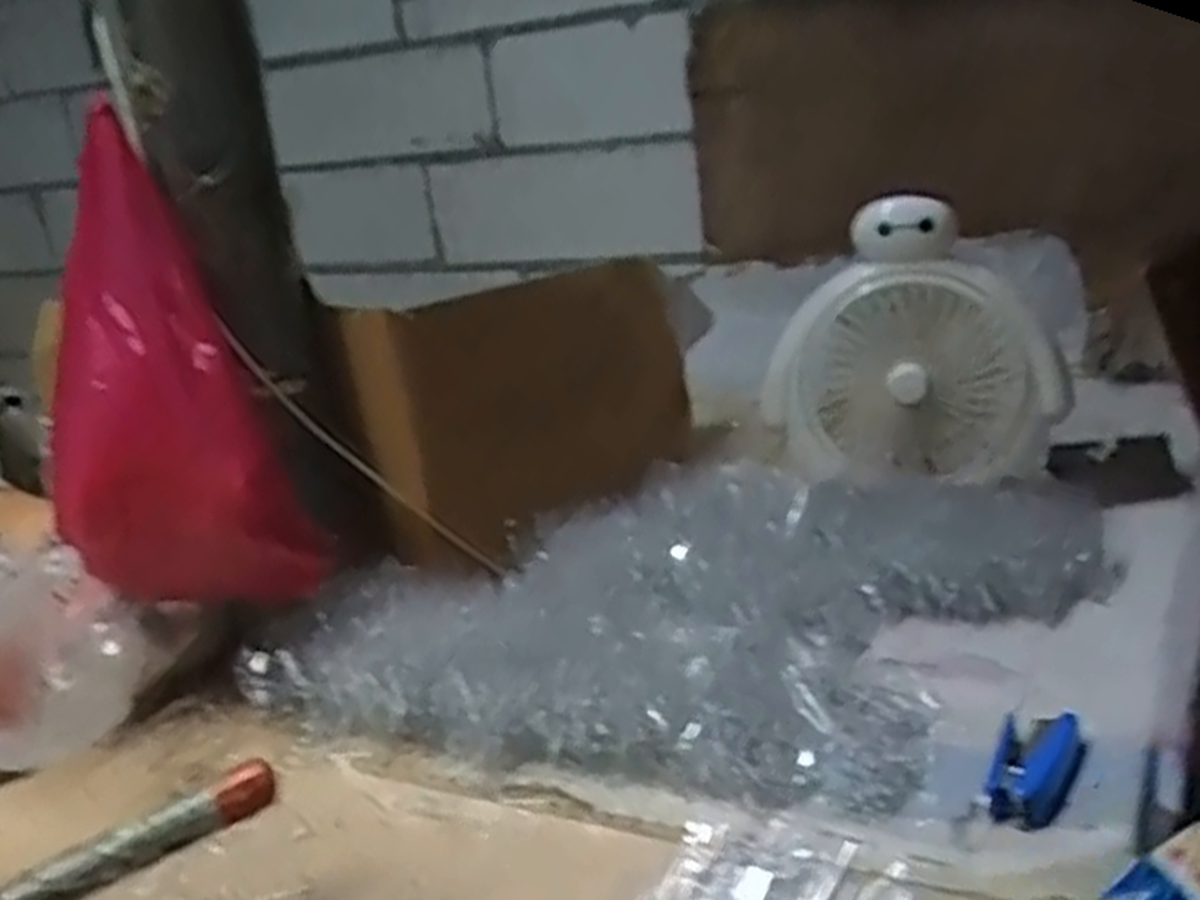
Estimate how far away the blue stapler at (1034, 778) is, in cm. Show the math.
Edge pixels: (1038, 720), (1037, 830)
Real size ≈ 6.1 cm
Apparent size = sqrt((1038 - 1037)^2 + (830 - 720)^2) = 110 px
Focal length ≈ 1150 px
Distance = focal length * real size / apparent size = 1150 * 6.1 / 110 = 63.8 cm
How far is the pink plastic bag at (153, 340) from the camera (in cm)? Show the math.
Edge pixels: (88, 116), (312, 590)
Real size ≈ 33.9 cm
Apparent size = sqrt((312 - 88)^2 + (590 - 116)^2) = 524 px
Distance = focal length * real size / apparent size = 1150 * 33.9 / 524 = 74.4 cm
